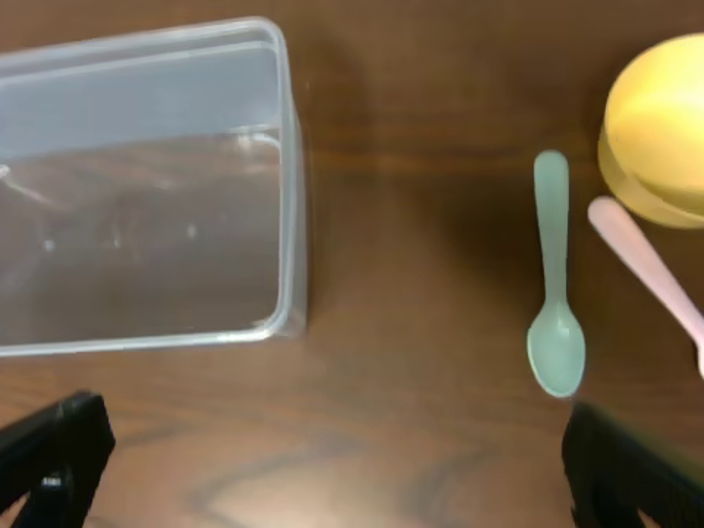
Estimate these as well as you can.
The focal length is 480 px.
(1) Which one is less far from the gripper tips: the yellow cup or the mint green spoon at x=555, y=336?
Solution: The mint green spoon
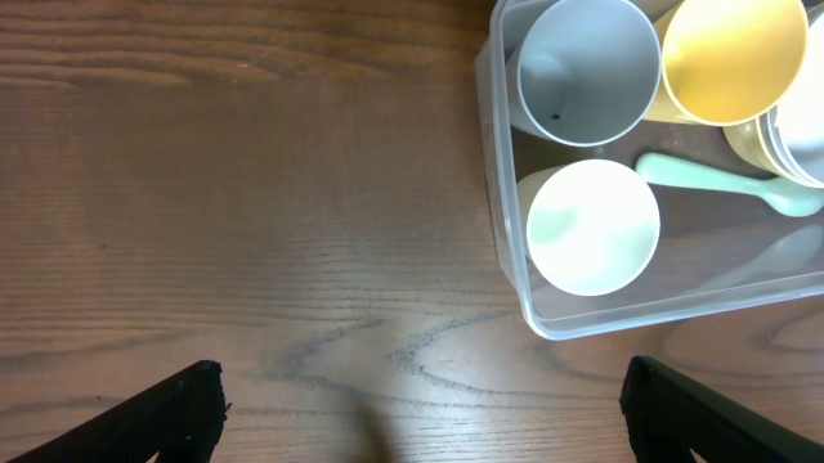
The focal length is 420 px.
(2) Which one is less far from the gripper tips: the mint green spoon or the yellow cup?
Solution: The yellow cup
